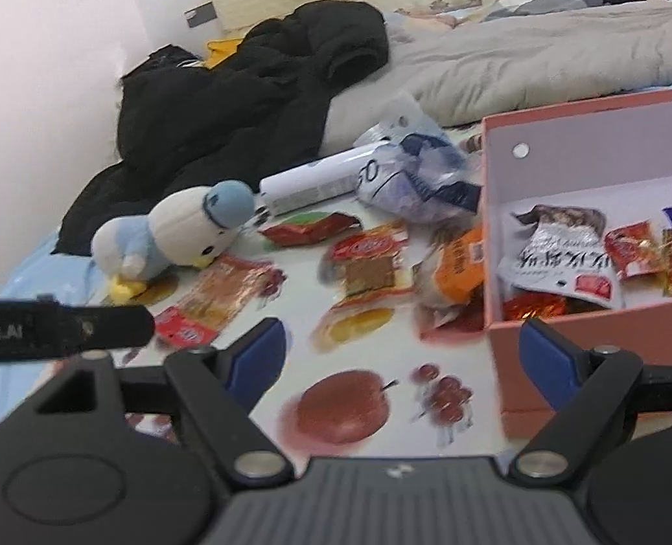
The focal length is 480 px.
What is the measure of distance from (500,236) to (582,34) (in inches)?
26.37

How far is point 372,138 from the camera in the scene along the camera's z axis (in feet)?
2.470

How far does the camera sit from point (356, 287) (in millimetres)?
535

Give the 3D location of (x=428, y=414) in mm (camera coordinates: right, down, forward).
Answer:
(71, 115, 370)

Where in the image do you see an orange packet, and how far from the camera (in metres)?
[457, 264], 0.436 metres

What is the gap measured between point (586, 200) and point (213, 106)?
640 millimetres

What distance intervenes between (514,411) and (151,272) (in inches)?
20.77

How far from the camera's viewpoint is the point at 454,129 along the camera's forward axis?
779mm

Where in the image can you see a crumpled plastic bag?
(422, 186)

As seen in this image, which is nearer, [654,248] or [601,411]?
[601,411]

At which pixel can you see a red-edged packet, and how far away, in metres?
(220, 293), 0.603 metres

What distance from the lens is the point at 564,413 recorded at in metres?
0.067

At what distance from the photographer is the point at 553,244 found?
0.408 m

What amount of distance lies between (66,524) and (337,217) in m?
0.562

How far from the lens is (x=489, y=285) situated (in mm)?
288

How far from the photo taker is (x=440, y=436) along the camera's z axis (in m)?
0.349

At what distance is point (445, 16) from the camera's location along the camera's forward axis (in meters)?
1.301

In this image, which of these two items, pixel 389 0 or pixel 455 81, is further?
pixel 389 0

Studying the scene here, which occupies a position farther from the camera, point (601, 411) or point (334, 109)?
point (334, 109)

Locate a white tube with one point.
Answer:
[317, 186]

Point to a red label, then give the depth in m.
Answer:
(371,264), 0.554 m

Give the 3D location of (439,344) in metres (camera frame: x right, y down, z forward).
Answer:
(0.092, 0.067, 0.428)

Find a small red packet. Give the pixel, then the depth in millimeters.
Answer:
[310, 226], 619 millimeters
